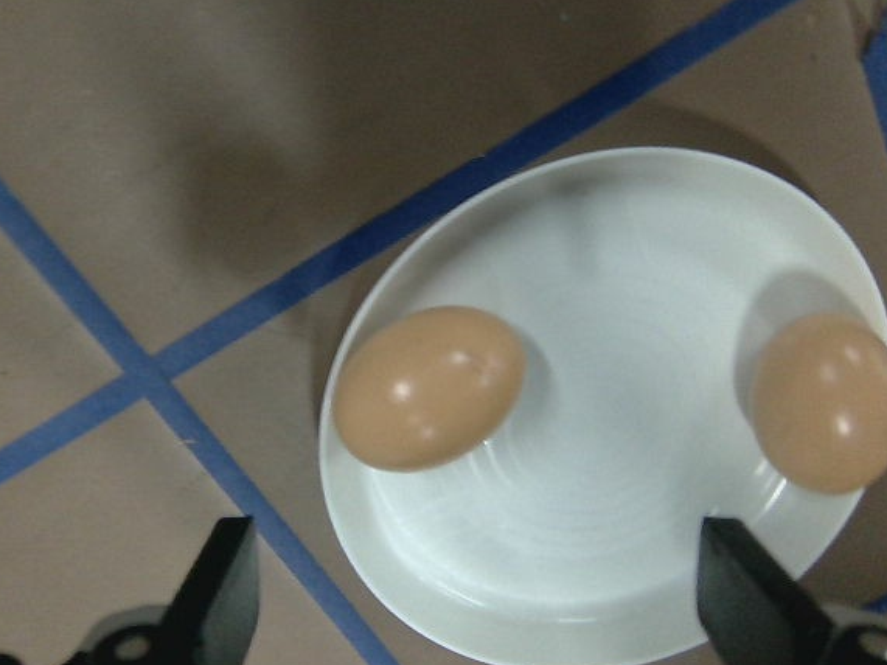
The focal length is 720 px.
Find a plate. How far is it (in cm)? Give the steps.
Location: (615, 440)
Opposite edges: (361, 575), (850, 239)
Span in the image = sqrt((850 - 361)^2 + (575 - 239)^2) = 593 px
True span: about 18.2 cm
Distance from the camera = focal length * true span / span in the image = 720 * 18.2 / 593 = 22.1 cm
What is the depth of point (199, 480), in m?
0.24
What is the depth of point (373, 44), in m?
0.19
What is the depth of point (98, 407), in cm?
22.4
